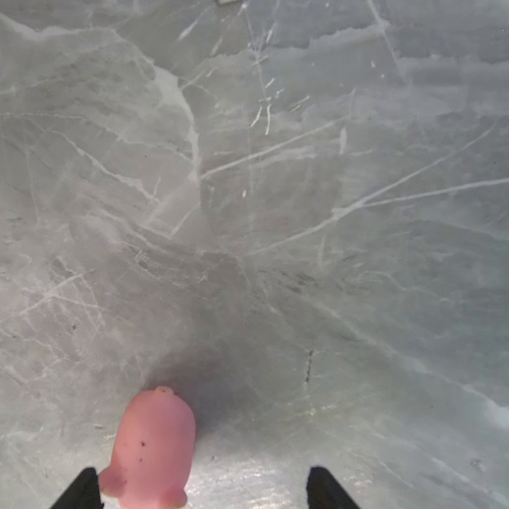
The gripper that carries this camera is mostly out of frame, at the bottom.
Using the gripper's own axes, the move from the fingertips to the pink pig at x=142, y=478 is 2 centimeters to the left, 2 centimeters down and 2 centimeters forward.
